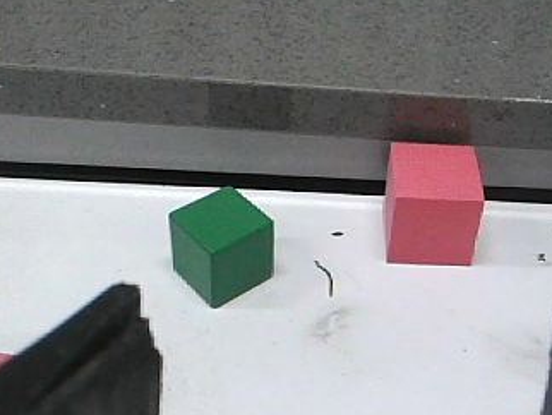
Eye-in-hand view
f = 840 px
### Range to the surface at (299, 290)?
That's 55.5 centimeters.

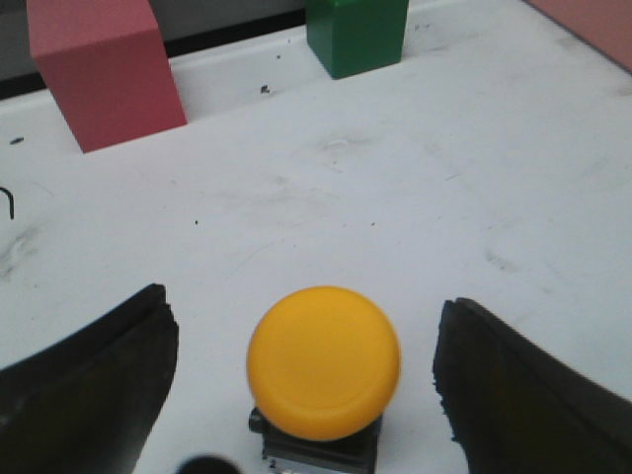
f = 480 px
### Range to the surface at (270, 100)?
That's 29.9 centimeters.

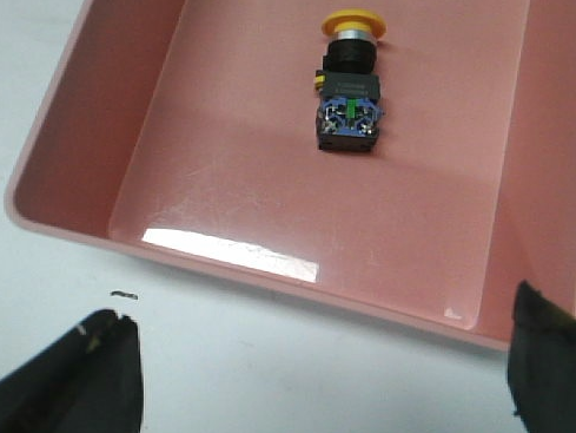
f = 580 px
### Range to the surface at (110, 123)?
That's 31.1 centimeters.

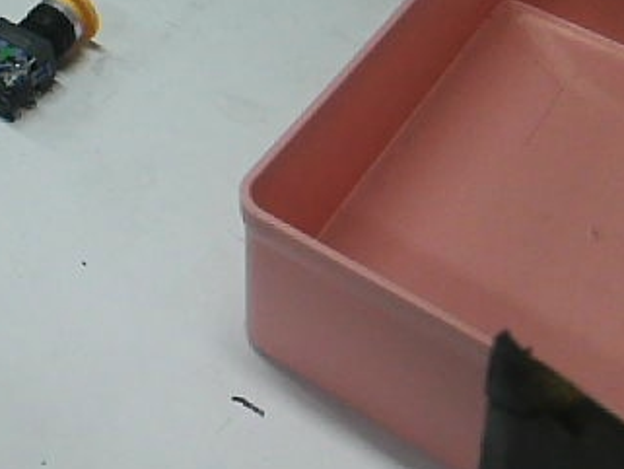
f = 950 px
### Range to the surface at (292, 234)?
That's 34.5 centimeters.

